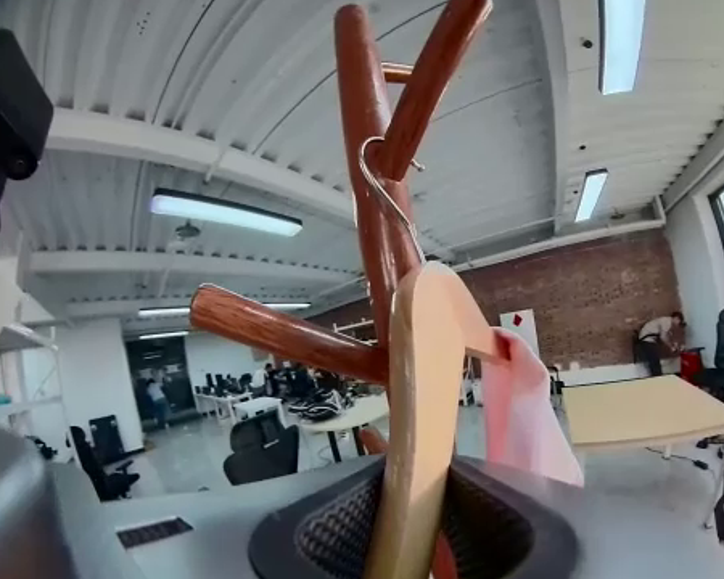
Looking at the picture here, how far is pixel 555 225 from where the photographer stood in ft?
9.59

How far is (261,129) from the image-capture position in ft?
5.10

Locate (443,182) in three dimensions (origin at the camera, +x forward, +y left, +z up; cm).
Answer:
(235.2, -78.5, 112.3)

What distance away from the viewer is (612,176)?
1.85m

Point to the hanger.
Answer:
(409, 462)

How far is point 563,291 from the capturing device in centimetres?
319.0

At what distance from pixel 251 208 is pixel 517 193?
2790 millimetres

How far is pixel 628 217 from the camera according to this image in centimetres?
237.2

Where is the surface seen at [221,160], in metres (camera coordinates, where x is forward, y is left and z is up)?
(1.473, 0.920, 0.842)

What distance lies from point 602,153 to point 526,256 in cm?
228.6

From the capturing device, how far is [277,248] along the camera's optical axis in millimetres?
3488

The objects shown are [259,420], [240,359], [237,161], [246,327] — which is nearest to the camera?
[246,327]

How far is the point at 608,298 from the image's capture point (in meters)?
2.67

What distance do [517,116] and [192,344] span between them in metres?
6.02

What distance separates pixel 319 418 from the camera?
7.404 ft

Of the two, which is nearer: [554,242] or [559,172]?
[559,172]

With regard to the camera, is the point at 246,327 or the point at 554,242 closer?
the point at 246,327

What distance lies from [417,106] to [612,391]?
212.5 cm
